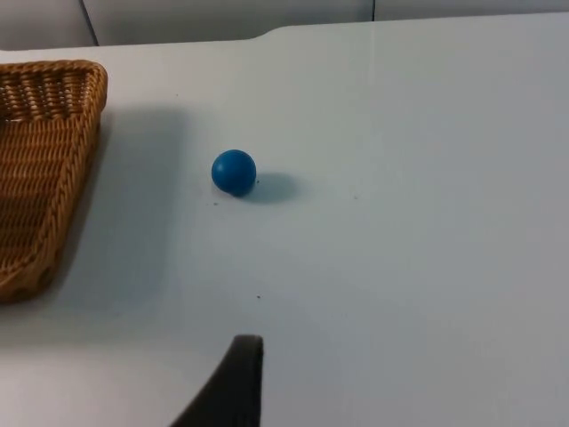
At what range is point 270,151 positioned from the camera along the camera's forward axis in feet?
1.89

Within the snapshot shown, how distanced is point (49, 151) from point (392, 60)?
16.28 inches

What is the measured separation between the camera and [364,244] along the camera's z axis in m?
0.48

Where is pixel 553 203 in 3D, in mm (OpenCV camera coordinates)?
(247, -23, 500)

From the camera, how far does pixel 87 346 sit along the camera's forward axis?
1.430ft

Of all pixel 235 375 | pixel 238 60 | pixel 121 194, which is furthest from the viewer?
pixel 238 60

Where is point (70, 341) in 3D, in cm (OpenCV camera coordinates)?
(-17.1, 9.1, 44.0)

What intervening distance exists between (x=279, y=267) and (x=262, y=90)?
0.877 ft

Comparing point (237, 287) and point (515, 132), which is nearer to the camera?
point (237, 287)

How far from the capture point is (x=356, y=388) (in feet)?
1.30

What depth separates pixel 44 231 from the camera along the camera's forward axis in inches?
17.20

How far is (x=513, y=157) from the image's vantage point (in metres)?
0.54

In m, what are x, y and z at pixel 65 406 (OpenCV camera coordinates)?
(-0.161, 0.131, 0.404)

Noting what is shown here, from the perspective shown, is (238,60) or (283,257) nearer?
(283,257)

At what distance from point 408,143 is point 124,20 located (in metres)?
0.46

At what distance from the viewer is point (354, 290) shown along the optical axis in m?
0.45

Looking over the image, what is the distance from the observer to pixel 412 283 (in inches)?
17.82

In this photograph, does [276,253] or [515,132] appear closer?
[276,253]

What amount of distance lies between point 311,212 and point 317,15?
0.38 m

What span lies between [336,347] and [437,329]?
0.263 feet

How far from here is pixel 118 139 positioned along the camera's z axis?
1.989 feet

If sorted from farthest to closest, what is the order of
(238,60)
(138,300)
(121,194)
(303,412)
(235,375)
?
(238,60)
(121,194)
(138,300)
(303,412)
(235,375)

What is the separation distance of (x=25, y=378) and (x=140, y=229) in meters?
0.16
